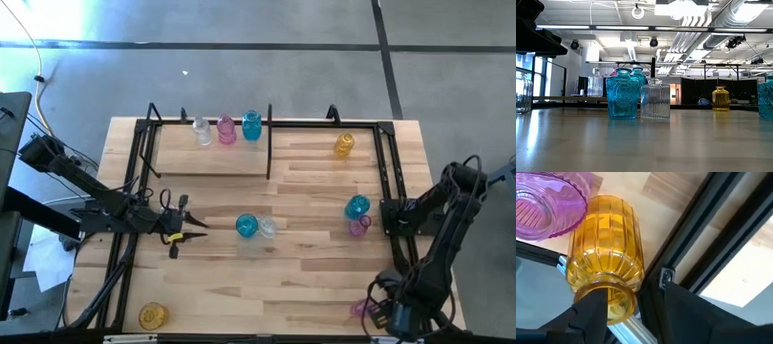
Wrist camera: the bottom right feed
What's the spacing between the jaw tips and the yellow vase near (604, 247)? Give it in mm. I estimate 33 mm.
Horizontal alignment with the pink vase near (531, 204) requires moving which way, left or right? My answer: left.
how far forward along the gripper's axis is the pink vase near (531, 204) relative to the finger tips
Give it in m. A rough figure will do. Still 0.02 m.
